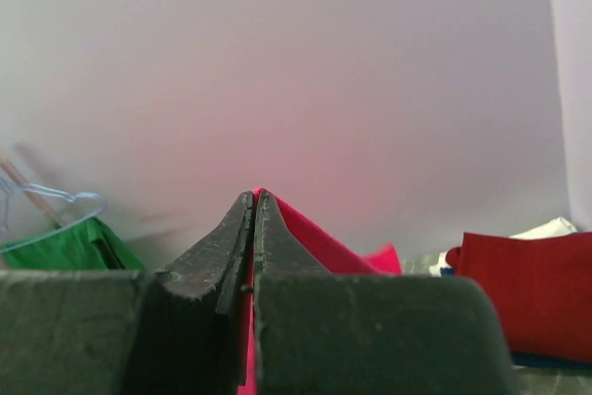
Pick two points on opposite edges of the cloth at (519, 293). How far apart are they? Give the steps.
Real size: about 17.4 cm
Opposite edges: (519, 240), (519, 351)
Apparent size = 351 - 240 = 111 px
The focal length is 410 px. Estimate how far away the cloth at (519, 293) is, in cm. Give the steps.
Distance from the camera = focal length * real size / apparent size = 410 * 17.4 / 111 = 64.3 cm
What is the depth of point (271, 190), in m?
0.811
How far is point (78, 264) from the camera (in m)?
0.868
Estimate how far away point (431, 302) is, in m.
0.032
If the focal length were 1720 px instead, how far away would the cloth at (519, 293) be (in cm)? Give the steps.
Distance from the camera = focal length * real size / apparent size = 1720 * 17.4 / 111 = 269.6 cm
